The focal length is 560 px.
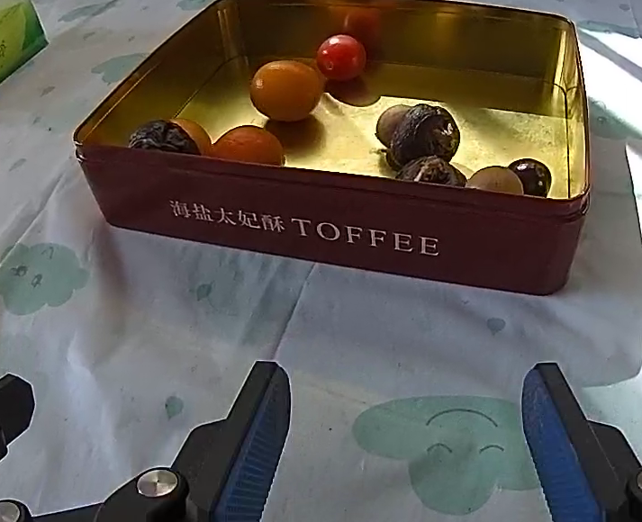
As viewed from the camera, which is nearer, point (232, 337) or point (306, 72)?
point (232, 337)

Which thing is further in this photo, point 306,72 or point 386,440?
point 306,72

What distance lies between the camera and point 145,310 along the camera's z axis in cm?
23.5

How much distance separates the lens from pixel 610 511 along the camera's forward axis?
2.58 inches

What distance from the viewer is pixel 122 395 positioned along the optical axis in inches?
8.13

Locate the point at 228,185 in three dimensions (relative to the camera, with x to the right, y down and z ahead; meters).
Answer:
(-0.038, -0.030, 0.224)

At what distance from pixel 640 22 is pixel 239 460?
471 mm

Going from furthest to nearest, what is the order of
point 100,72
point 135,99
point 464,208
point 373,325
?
1. point 100,72
2. point 135,99
3. point 373,325
4. point 464,208

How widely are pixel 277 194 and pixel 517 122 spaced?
0.521 feet

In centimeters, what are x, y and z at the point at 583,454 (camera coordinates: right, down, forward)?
(4.2, 3.2, 7.9)

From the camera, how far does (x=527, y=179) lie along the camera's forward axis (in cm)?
23.2

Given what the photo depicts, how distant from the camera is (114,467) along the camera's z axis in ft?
0.61

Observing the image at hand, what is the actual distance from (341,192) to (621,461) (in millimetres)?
150

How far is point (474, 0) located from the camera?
1.382ft

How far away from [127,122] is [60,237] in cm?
7.2

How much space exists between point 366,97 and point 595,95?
147mm

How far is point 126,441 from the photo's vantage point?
19.3 centimetres

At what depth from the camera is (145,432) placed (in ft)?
0.64

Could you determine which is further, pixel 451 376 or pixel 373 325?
pixel 373 325

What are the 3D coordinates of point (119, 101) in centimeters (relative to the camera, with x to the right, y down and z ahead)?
(-11.1, -8.3, 27.6)

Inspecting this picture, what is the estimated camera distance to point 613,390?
0.18 metres

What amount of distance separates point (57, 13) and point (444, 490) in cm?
60.8

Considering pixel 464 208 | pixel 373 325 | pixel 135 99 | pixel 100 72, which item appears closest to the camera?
pixel 464 208
